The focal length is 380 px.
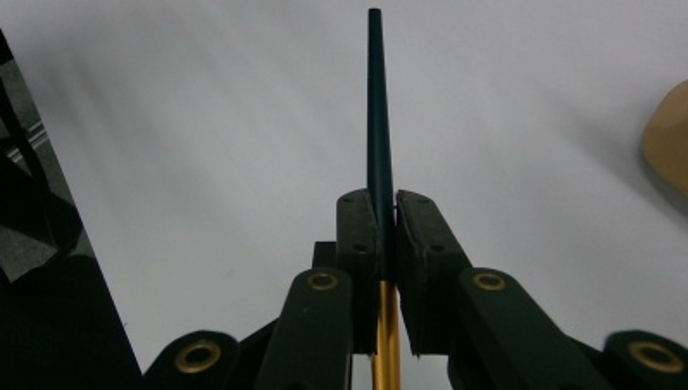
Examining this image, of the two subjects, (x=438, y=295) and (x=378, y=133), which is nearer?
(x=438, y=295)

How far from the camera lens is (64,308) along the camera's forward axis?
0.849 ft

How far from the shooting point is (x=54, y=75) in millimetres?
319

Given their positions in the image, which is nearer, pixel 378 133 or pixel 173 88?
pixel 378 133

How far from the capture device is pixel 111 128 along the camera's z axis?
28.4 centimetres

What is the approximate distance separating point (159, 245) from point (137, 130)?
3.76 inches

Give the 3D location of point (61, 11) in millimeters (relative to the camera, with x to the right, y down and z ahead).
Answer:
(-260, -169, 348)

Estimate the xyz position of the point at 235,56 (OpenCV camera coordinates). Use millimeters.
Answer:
(-82, -105, 283)

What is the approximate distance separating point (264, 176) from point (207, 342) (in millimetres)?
191

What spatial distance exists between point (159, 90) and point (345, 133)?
155mm

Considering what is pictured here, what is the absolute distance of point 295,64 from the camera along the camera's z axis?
0.878ft

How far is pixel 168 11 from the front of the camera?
1.042ft

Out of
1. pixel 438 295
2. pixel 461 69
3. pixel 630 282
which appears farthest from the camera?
pixel 461 69

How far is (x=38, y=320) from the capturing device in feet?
0.825

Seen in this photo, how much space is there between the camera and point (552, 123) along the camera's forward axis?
21.2cm

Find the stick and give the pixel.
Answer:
(376, 104)

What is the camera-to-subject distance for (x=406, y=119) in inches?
9.19

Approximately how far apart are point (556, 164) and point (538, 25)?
9.8 centimetres
